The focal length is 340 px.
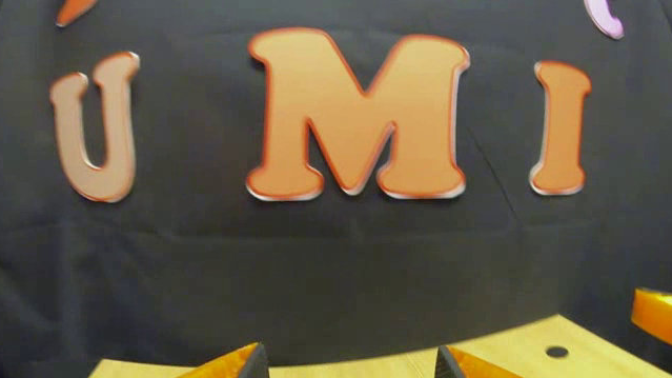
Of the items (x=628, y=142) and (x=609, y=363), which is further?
(x=628, y=142)

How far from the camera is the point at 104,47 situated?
442 mm

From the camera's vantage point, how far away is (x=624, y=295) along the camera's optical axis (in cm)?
59.2

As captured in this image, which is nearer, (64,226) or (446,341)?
(64,226)

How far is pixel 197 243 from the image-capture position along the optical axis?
1.758 ft

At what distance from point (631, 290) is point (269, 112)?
0.973 m

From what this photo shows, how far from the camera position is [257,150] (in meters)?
0.530

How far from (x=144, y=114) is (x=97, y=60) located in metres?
0.162

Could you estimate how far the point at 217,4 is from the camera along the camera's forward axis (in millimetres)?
468

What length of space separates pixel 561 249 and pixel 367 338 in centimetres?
49.9

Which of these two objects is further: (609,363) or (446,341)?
(446,341)

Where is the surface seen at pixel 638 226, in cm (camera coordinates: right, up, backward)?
(74.5, -8.9, -57.5)

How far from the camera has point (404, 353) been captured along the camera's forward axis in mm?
662

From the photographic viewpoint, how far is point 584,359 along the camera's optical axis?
0.458m

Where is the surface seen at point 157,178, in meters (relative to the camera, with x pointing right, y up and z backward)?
(-0.303, 0.025, -0.514)

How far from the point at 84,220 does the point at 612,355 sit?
1.098 metres

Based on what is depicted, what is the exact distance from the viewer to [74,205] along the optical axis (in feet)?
1.639

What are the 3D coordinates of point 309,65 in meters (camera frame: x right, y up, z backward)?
(-0.044, 0.225, -0.507)

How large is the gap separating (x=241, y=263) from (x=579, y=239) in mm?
743

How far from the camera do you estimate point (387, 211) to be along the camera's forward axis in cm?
57.9

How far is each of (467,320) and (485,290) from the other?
0.295 feet
